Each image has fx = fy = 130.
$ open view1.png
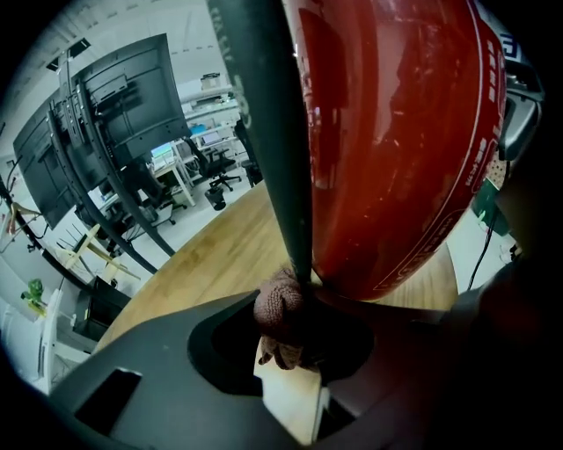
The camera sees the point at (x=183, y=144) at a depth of 2.29 m.
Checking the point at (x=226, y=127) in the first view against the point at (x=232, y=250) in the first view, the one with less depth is the point at (x=232, y=250) in the first view.
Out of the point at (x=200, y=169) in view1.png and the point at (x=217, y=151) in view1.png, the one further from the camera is the point at (x=217, y=151) in view1.png.
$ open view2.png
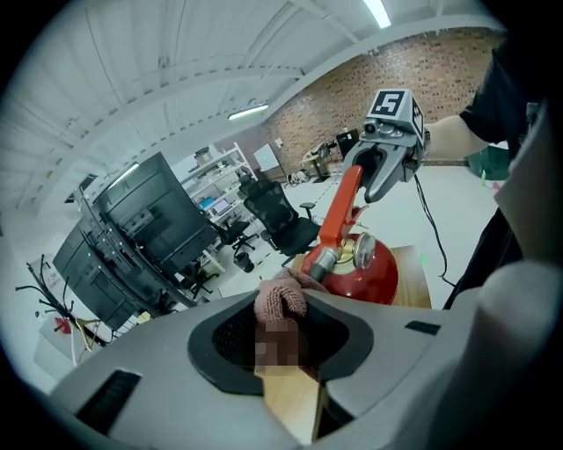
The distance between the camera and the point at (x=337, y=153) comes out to 2.95 m.
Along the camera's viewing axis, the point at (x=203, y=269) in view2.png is 2.34 m out.
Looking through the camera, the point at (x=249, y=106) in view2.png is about 3.12 m away.
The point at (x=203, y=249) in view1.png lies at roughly 0.28 m from the camera.
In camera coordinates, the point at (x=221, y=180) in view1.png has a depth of 2.19 m.
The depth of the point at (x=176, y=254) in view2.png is 0.71 m.
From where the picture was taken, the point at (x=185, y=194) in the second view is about 0.74 m away.
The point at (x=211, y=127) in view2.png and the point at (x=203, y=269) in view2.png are 3.52 m apart.
